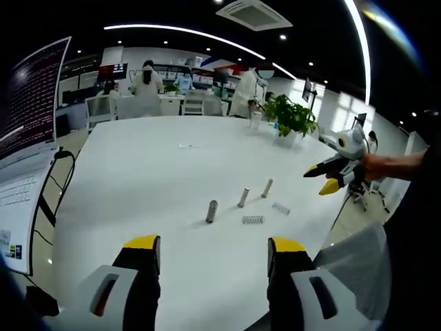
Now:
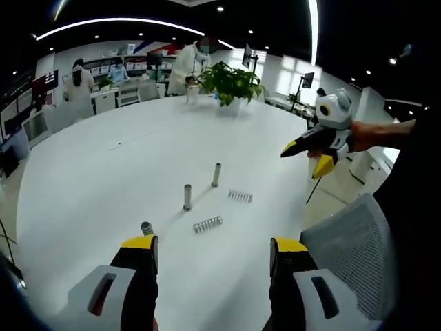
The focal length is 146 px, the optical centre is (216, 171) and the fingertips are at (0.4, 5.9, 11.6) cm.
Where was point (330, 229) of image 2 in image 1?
[341, 249]
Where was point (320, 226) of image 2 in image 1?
[334, 246]
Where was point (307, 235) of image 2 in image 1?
[322, 253]
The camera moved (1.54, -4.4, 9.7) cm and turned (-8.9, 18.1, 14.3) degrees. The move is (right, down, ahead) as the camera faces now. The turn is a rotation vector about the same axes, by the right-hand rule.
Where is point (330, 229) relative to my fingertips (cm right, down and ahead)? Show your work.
Same point in image 1: (341, 249)
Lens distortion: too large to triangulate
Estimated depth ~ 19.4 cm
Right of the camera ~ 21.1 cm
Down from the camera ~ 10.6 cm
From the fingertips = (right, down, depth) - fingertips = (21.1, 10.6, 19.4) - (0.4, 5.9, 11.6) = (20.7, 4.7, 7.8) cm
If I closed now, would that point be between the fingertips? no
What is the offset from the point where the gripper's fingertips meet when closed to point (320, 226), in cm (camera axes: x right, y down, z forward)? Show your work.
Same point in image 1: (334, 246)
Lens distortion: too large to triangulate
Estimated depth ~ 22.2 cm
Right of the camera ~ 20.6 cm
Down from the camera ~ 10.9 cm
From the fingertips = (right, down, depth) - fingertips = (20.6, 10.9, 22.2) - (0.4, 5.9, 11.6) = (20.2, 5.0, 10.6) cm
If I closed now, would that point be between the fingertips? no
